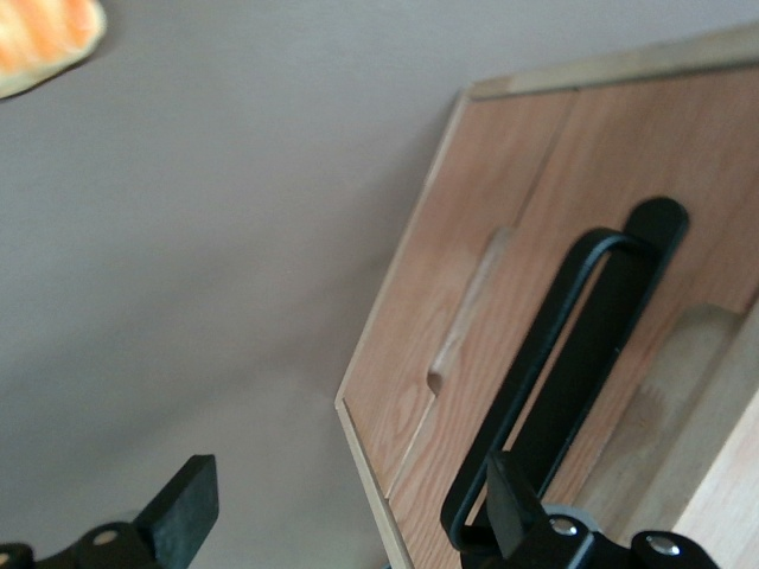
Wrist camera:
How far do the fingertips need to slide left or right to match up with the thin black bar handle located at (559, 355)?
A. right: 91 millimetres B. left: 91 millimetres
A
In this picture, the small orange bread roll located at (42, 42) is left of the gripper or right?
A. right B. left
B
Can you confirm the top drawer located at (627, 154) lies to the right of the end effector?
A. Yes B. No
A
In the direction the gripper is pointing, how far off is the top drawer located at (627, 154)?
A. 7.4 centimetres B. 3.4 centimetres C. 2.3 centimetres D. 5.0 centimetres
A
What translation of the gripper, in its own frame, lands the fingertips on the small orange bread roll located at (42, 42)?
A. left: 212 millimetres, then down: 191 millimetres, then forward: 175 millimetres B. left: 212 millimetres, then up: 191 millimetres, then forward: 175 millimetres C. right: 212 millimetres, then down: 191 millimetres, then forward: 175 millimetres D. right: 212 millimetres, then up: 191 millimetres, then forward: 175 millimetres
B
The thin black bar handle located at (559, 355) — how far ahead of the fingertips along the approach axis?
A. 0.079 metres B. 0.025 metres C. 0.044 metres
C
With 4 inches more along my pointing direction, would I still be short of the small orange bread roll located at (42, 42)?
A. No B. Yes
B
